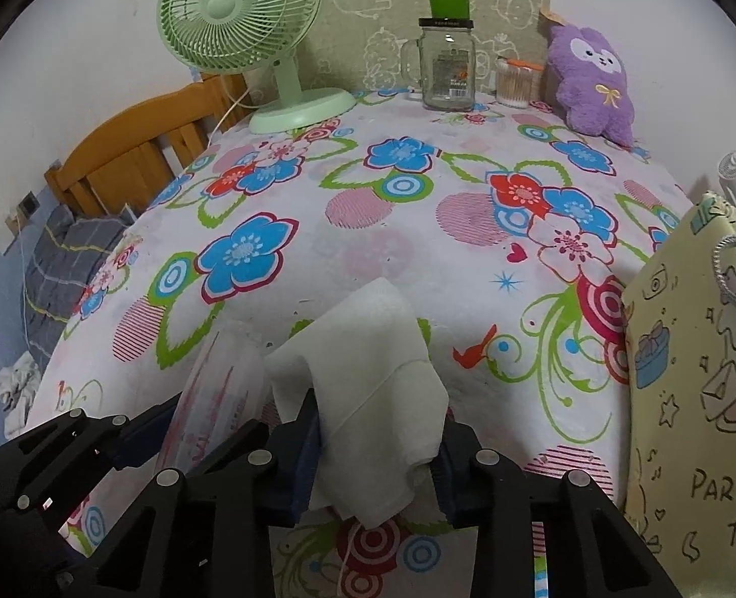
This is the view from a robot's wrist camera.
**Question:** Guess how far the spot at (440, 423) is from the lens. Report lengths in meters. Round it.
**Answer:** Approximately 0.09 m.

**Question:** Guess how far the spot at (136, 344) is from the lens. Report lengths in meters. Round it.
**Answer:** Approximately 0.18 m.

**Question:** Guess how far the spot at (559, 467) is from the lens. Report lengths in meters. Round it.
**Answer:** Approximately 0.10 m.

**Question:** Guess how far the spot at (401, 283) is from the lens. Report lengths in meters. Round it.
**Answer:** Approximately 0.18 m.

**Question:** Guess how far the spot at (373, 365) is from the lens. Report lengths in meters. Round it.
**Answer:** Approximately 0.10 m.

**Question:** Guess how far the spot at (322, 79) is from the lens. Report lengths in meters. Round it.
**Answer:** Approximately 0.47 m.

